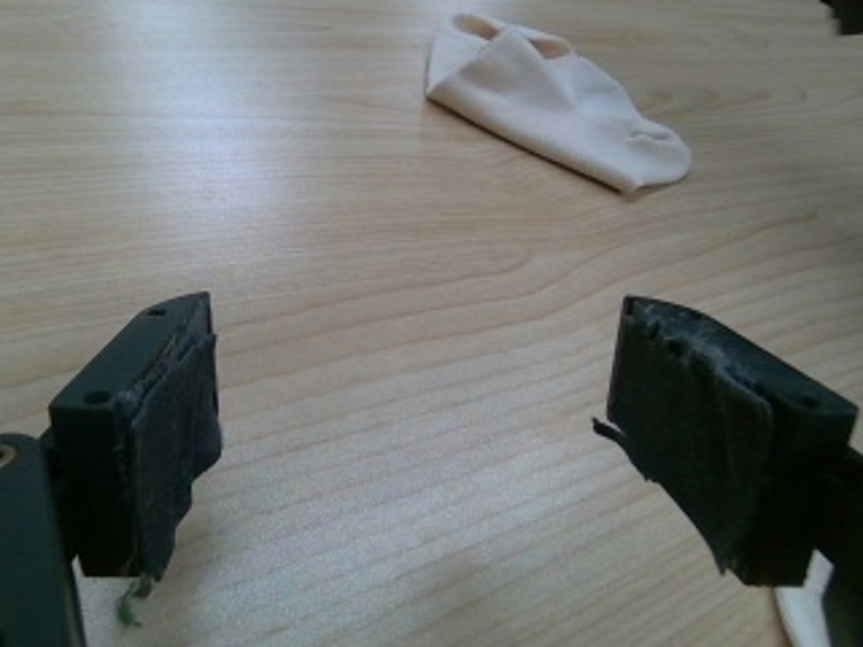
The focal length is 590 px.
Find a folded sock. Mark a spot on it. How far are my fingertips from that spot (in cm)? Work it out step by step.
Where the fingertips would meet: pixel (406, 362), depth ≈ 11.4 cm
Folded sock: pixel (551, 101), depth ≈ 23.1 cm
Ahead = object depth − fingertip depth = 23.1 − 11.4 = 11.7 cm
Right of the fingertips ≈ 6.8 cm
Down from the fingertips ≈ -9.6 cm
Total distance = √(ahead² + right² + down²) = √(11.7² + 6.8² + (-9.6)²) = 16.6 cm
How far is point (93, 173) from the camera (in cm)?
16.8
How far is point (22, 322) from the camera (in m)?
0.131
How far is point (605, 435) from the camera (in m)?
0.142
